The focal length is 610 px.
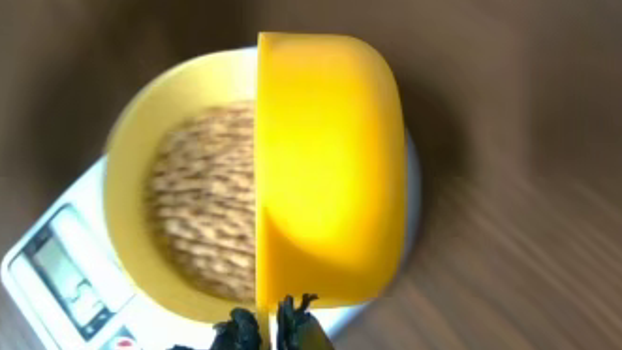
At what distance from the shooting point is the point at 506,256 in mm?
316

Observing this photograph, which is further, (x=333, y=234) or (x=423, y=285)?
(x=423, y=285)

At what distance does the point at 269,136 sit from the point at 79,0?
313 millimetres

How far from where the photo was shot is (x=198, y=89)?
0.898 feet

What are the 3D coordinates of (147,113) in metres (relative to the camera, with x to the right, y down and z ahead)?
(-0.075, -0.028, 0.272)

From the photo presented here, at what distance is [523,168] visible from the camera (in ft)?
1.061

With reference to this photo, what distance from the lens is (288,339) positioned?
0.278 ft

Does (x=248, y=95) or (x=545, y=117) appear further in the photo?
(x=545, y=117)

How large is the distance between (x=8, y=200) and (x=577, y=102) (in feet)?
1.075

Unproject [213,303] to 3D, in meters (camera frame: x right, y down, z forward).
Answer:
(-0.044, 0.057, 0.272)

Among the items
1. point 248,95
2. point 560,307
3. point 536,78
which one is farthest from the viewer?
point 536,78

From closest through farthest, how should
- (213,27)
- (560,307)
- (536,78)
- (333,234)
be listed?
(333,234) < (560,307) < (536,78) < (213,27)

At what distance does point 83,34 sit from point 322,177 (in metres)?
0.307

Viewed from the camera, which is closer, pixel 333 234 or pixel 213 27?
pixel 333 234

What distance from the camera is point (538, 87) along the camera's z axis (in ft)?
1.085

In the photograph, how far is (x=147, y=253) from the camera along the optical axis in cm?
27.0

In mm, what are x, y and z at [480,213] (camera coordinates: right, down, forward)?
(85, 19, 322)

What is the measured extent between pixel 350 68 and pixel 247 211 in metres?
0.160

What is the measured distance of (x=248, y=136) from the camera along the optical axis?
28.4cm

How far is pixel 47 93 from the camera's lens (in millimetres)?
369

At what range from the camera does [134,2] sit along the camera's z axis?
0.373 m

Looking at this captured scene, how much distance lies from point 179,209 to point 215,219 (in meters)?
0.018
